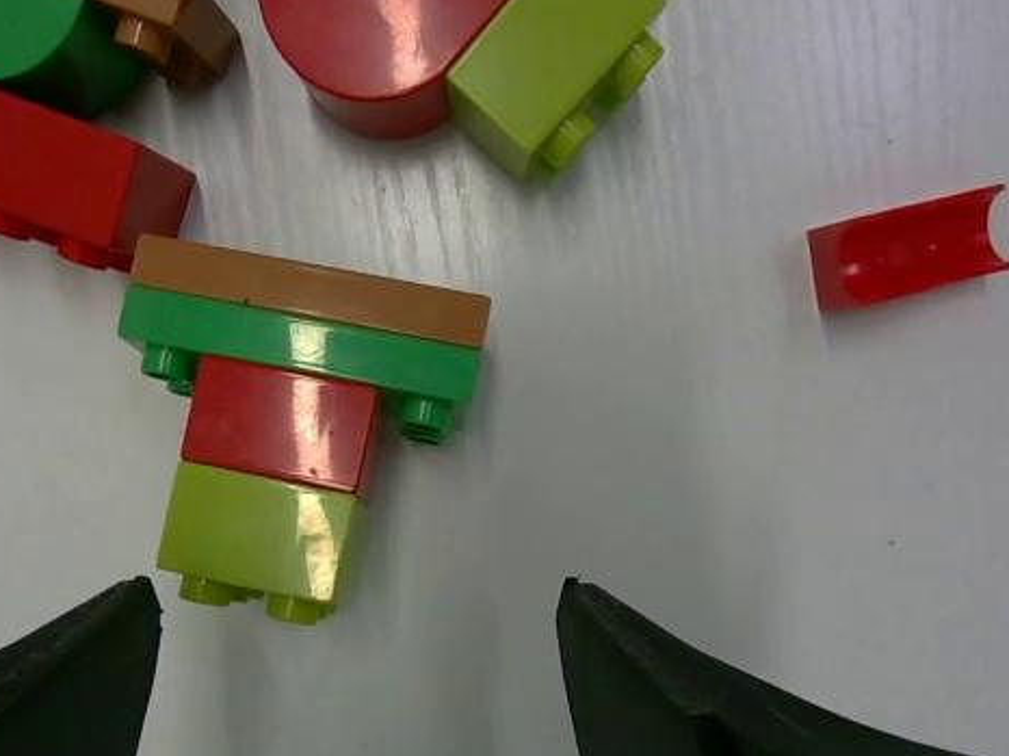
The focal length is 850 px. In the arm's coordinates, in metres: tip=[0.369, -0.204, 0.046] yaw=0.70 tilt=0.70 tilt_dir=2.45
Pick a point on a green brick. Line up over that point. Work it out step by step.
Green brick: pixel (425, 375)
Spot straight below the gripper: (389, 552)
Error right in the image ≈ 0.012 m
Error up in the image ≈ 0.039 m
Image right, in the arm's axes = (cos(yaw), sin(yaw)) = (cos(0.70), sin(0.70)) = (0.765, 0.644)
Image up, in the arm's axes = (-sin(yaw), cos(yaw)) = (-0.644, 0.765)
Move = error right × image right + error up × image up = 0.012 × (0.765, 0.644) + 0.039 × (-0.644, 0.765) = (-0.016, 0.038) m
New position = tip + move = (0.369, -0.204) + (-0.016, 0.038) = (0.353, -0.166) m
Length of the move = √((-0.016)² + 0.038²) = 0.041 m
Lined up to begin with (within 0.02 m)? 0.041 ≥ 0.02, so no
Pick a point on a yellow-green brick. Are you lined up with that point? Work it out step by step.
Yellow-green brick: pixel (247, 538)
Spot straight below the gripper: (389, 552)
Error right in the image ≈ -0.017 m
Error up in the image ≈ 0.012 m
Image right, in the arm's axes = (cos(yaw), sin(yaw)) = (cos(0.70), sin(0.70)) = (0.765, 0.644)
Image up, in the arm's axes = (-sin(yaw), cos(yaw)) = (-0.644, 0.765)
Move = error right × image right + error up × image up = -0.017 × (0.765, 0.644) + 0.012 × (-0.644, 0.765) = (-0.021, -0.002) m
New position = tip + move = (0.369, -0.204) + (-0.021, -0.002) = (0.348, -0.206) m
Length of the move = √((-0.021)² + (-0.002)²) = 0.021 m
Lined up (within 0.02 m)? 0.021 ≥ 0.02, so no
